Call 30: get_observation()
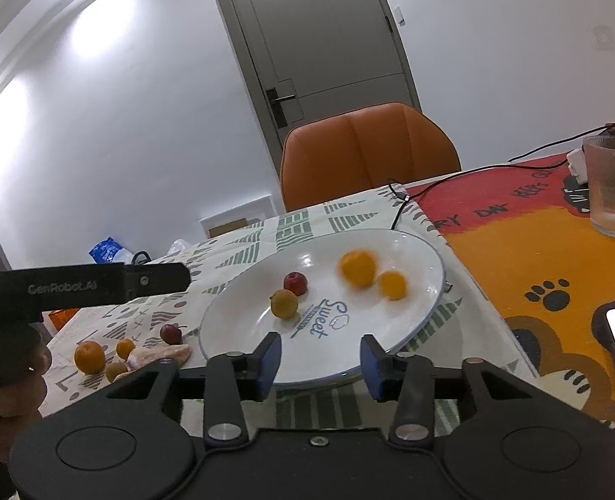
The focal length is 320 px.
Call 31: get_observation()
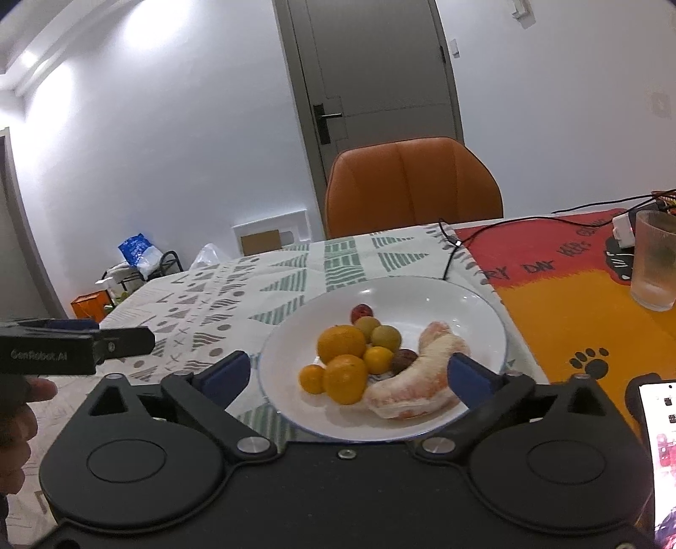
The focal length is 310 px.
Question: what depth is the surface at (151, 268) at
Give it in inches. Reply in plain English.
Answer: The surface at (151, 268) lies at roughly 66.4 inches from the camera.

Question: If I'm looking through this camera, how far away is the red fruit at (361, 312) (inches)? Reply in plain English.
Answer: Seen from the camera, the red fruit at (361, 312) lies at a depth of 12.4 inches.

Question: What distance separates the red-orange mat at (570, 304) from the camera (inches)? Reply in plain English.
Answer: The red-orange mat at (570, 304) is at a depth of 11.4 inches.

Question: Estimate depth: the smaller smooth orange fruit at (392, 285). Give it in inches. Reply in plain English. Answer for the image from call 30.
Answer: The smaller smooth orange fruit at (392, 285) sits 9.8 inches from the camera.

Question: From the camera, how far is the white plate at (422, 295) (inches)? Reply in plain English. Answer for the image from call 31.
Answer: The white plate at (422, 295) sits 12.4 inches from the camera.

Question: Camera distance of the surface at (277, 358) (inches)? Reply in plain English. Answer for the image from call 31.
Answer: The estimated depth of the surface at (277, 358) from the camera is 10.4 inches.

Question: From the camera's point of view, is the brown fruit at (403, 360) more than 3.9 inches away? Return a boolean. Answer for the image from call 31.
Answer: True

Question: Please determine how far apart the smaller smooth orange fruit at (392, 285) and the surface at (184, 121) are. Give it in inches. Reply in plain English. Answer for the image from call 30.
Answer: The 3D distance between the smaller smooth orange fruit at (392, 285) and the surface at (184, 121) comes to 69.0 inches.

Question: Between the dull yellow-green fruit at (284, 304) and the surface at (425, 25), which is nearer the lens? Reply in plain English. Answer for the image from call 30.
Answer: In the depth comparison of the surface at (425, 25) and the dull yellow-green fruit at (284, 304), the closer one is the dull yellow-green fruit at (284, 304).

